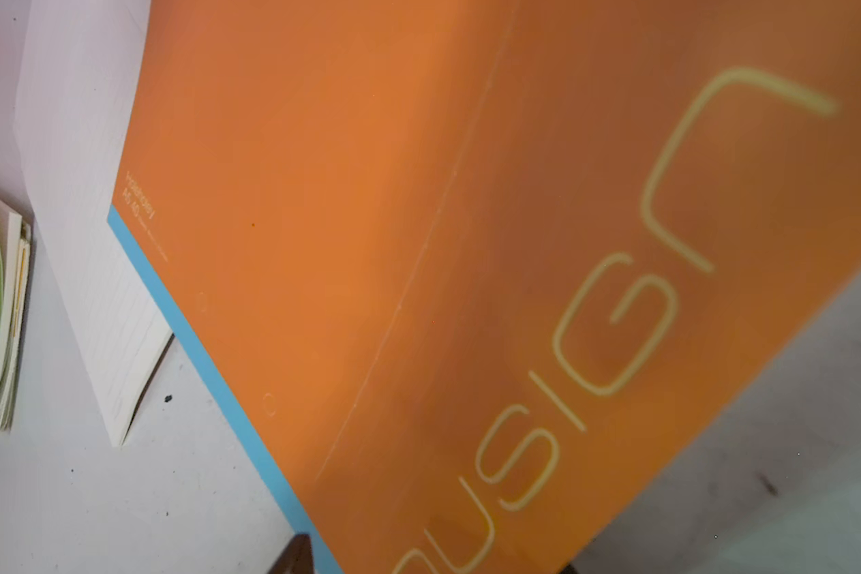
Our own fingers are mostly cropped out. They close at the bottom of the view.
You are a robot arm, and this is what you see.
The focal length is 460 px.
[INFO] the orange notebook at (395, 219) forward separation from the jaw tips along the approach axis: 4.1 centimeters
